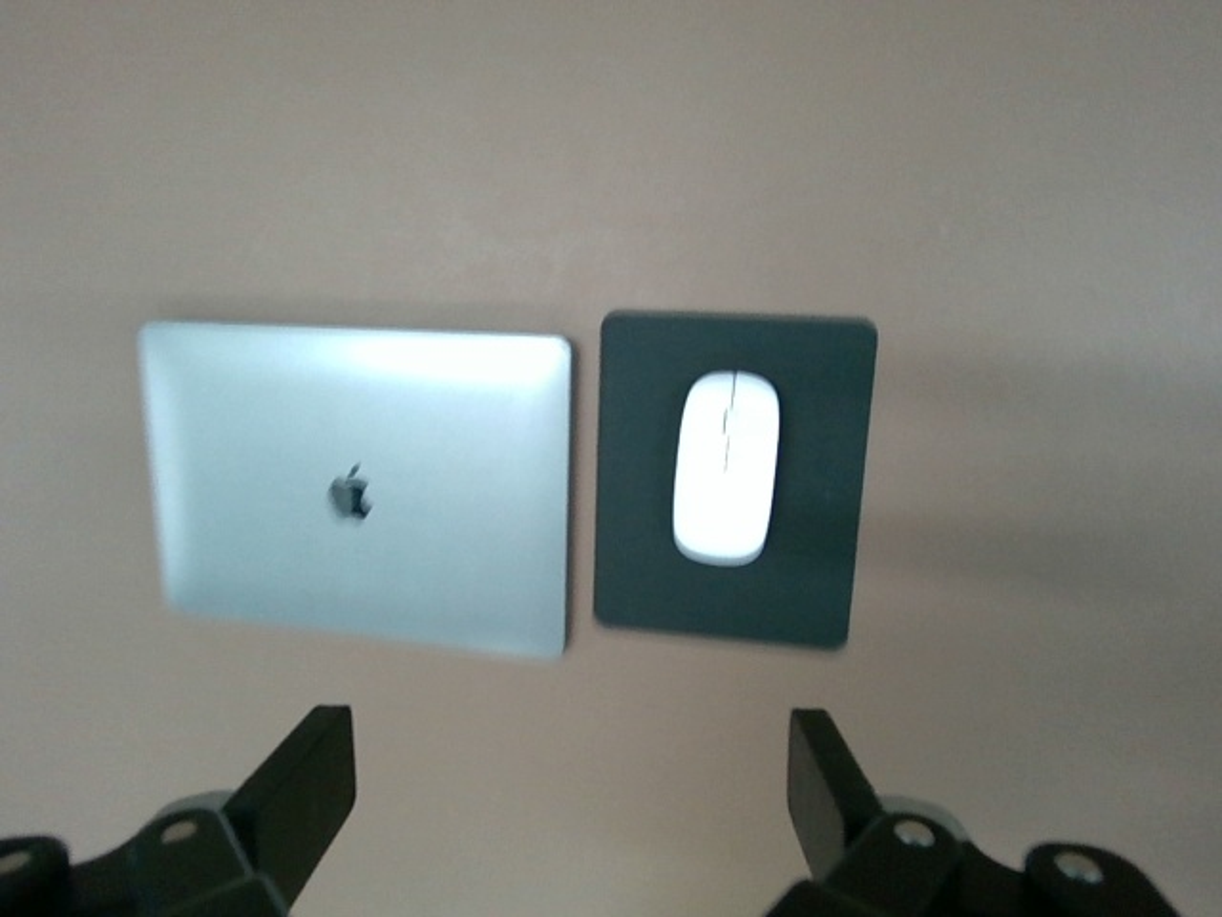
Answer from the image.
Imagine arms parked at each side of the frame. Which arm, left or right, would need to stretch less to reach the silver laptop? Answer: left
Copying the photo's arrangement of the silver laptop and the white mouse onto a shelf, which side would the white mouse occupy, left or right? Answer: right
